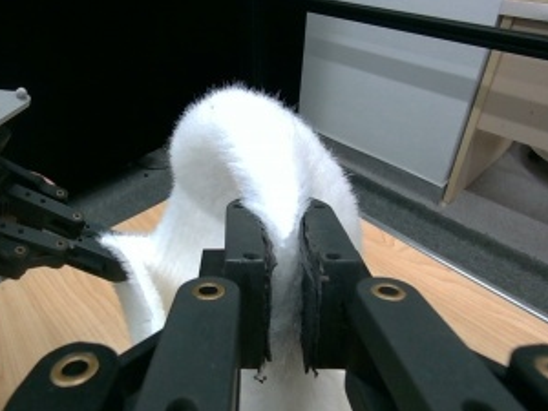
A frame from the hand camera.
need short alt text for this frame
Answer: Black robot gripper holding a fluffy white item over a table.
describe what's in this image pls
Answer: A black gripper is pinching a fuzzy white item above a light wood-look table, with another black gripper at the left and office-type furniture behind.
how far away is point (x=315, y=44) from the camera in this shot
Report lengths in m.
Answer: ~1.61 m
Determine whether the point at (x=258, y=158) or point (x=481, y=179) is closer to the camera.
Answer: The point at (x=258, y=158)
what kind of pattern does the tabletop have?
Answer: Light wood grain
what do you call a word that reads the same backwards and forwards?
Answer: A palindrome
